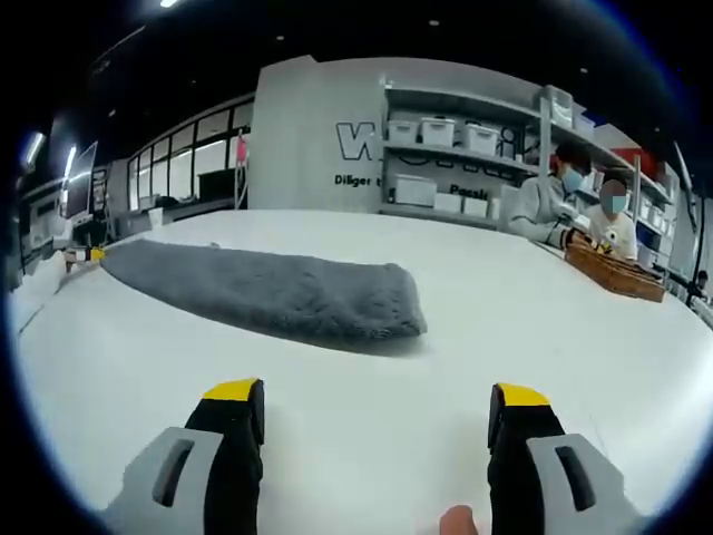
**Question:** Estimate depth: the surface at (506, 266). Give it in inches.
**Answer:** 16.1 in

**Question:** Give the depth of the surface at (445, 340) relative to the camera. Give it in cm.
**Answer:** 19.3 cm

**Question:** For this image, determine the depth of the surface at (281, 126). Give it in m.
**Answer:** 2.299 m

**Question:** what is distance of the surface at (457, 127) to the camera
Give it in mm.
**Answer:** 2067 mm

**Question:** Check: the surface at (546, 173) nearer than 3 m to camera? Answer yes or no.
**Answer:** Yes

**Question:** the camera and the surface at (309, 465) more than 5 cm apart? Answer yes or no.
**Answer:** Yes

